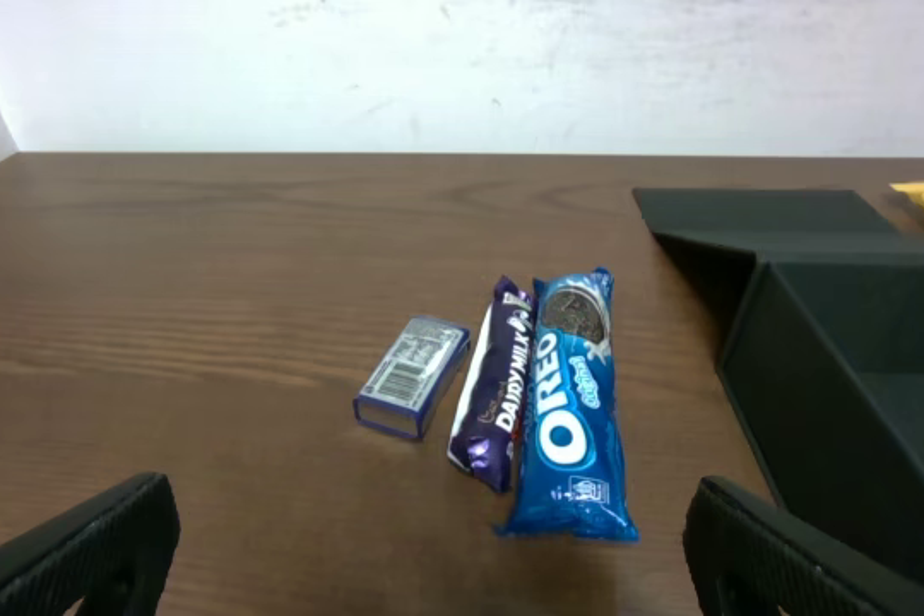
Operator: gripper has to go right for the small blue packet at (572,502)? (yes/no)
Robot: Yes.
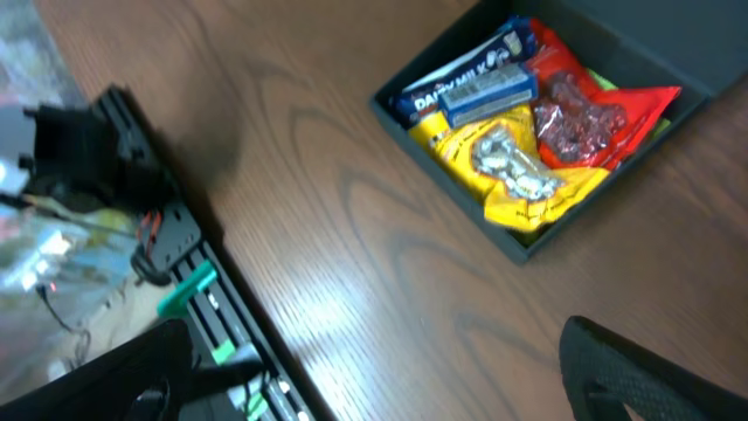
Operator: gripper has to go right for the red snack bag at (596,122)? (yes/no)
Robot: Yes.
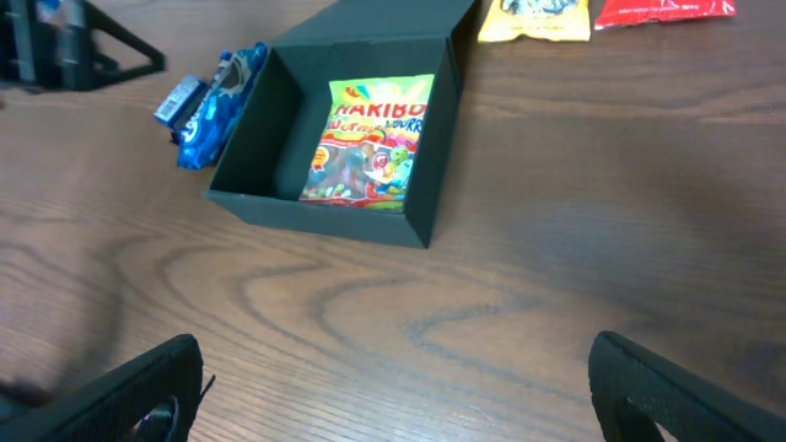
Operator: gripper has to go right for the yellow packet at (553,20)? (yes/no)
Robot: Yes.
